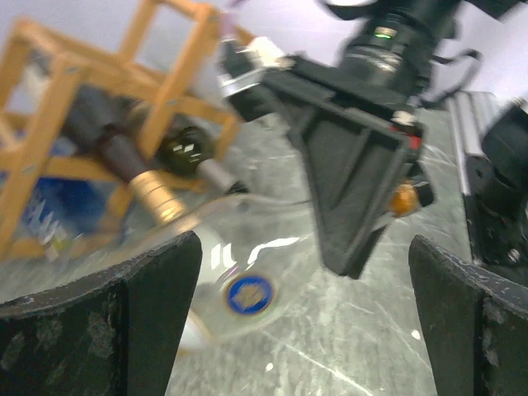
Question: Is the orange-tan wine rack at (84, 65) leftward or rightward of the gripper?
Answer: left

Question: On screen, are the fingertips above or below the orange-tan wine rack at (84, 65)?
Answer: below

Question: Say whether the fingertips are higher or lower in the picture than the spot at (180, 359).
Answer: higher

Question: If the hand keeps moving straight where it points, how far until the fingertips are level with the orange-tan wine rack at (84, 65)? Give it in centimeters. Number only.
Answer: 21.7

